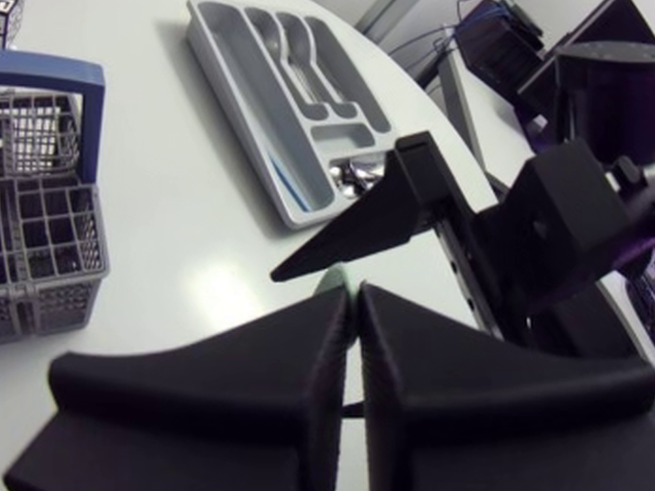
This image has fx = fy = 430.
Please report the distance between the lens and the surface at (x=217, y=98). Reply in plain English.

That's 52.3 cm.

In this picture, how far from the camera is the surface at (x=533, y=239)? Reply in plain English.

It's 15.5 cm away.

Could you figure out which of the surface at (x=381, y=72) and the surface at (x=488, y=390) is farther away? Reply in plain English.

The surface at (x=381, y=72) is farther.

